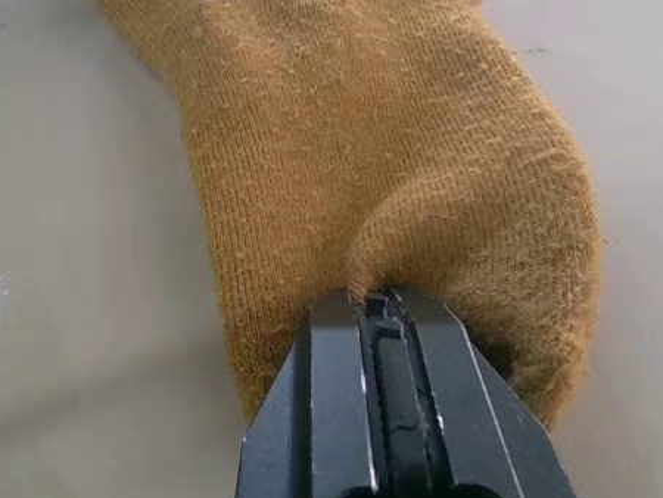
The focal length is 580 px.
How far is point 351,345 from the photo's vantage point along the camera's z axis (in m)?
0.076

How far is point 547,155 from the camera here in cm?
10.0

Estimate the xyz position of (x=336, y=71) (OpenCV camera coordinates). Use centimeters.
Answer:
(0.1, -3.7, 11.9)

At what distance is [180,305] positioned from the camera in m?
0.100

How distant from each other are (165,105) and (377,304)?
0.237ft

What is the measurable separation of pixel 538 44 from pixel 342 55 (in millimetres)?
61

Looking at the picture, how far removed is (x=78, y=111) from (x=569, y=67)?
4.70 inches

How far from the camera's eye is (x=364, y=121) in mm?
117

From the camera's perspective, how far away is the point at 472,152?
106mm

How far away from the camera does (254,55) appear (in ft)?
0.384

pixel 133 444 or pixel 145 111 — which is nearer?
pixel 133 444

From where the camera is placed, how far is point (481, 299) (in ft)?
0.312

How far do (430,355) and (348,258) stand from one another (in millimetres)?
33

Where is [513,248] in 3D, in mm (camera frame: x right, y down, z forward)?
(30, 0, 96)

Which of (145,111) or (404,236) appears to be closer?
(404,236)

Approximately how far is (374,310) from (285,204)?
2.6 cm

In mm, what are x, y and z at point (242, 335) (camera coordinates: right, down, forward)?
(-15, 14, 96)

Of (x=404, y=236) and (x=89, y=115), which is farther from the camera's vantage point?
(x=89, y=115)

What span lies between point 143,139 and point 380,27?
2.26 inches

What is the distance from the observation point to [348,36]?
0.123 m

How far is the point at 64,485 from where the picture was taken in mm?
87
